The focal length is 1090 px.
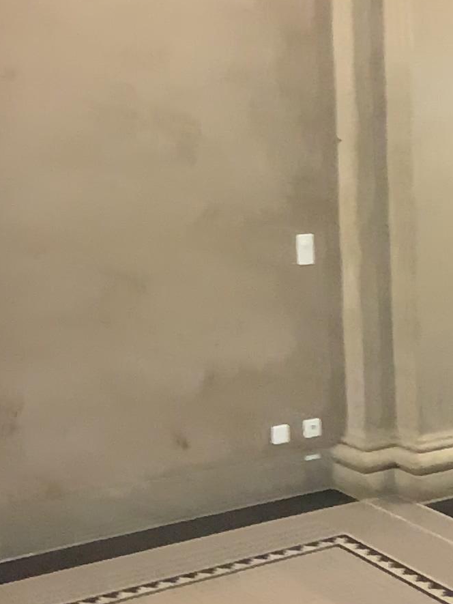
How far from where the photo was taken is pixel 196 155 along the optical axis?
4811 millimetres

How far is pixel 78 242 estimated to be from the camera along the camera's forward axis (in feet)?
15.2

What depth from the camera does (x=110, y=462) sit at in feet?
15.7

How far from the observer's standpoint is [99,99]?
4588mm

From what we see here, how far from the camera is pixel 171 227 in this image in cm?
480

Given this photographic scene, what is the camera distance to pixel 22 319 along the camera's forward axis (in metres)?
4.53

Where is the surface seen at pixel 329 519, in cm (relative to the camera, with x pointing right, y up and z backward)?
(45, -94, -478)

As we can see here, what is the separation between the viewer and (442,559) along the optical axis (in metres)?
4.24

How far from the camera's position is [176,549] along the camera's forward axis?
14.8 feet

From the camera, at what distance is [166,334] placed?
15.9ft
